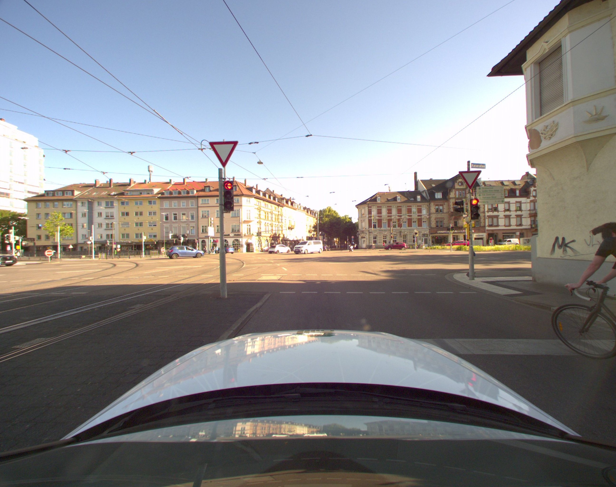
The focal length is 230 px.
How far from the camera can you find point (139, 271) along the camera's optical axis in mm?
13702

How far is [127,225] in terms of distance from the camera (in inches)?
2304

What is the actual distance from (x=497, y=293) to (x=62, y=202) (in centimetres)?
8752

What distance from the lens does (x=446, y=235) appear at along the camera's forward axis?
57.2m

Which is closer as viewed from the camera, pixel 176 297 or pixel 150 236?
pixel 176 297

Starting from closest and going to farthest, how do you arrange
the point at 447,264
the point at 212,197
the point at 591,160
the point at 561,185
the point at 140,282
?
the point at 591,160
the point at 561,185
the point at 140,282
the point at 447,264
the point at 212,197

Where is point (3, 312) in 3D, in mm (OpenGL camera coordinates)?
(-6841, -1546, -5111)

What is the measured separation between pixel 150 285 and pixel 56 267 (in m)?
18.7

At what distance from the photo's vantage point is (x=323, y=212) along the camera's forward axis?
2719 inches

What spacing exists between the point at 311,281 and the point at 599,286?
23.0ft

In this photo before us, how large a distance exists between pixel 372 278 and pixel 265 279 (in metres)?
4.44

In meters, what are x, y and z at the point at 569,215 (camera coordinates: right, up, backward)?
(7.37, 0.75, -6.61)

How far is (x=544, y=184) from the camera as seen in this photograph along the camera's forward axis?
7282 mm

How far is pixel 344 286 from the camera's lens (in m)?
7.98

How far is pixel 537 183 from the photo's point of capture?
7512 millimetres

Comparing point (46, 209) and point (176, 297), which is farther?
point (46, 209)

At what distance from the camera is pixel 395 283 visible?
28.1 feet

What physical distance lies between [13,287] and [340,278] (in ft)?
41.5

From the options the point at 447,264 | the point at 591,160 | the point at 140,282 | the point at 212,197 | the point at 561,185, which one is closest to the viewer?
the point at 591,160

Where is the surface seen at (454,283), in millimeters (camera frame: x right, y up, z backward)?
(5148, -1487, -8322)

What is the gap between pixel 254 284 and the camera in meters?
8.04

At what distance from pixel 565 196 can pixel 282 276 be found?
9670 millimetres

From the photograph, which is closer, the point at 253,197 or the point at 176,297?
the point at 176,297
